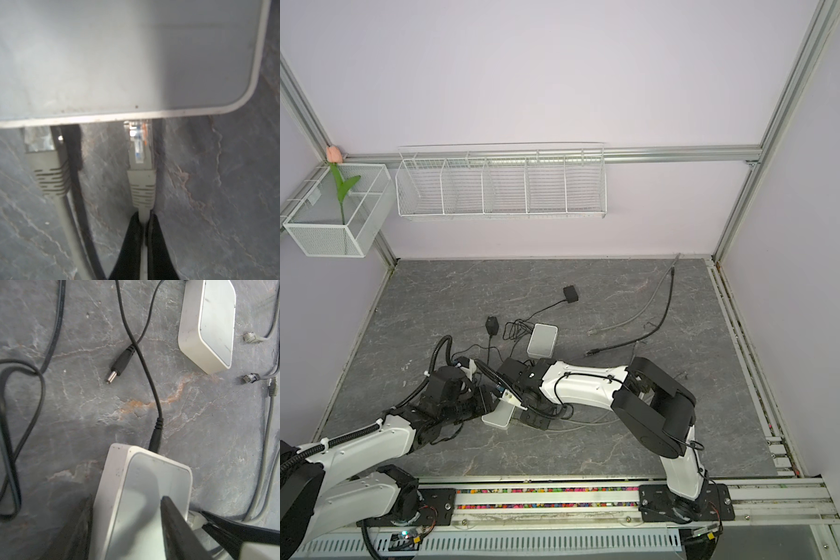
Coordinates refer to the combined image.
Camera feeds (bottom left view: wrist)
Q1. which closer to fingertip, the loose barrel plug @ column 118, row 366 or the switch @ column 145, row 493
A1. the switch

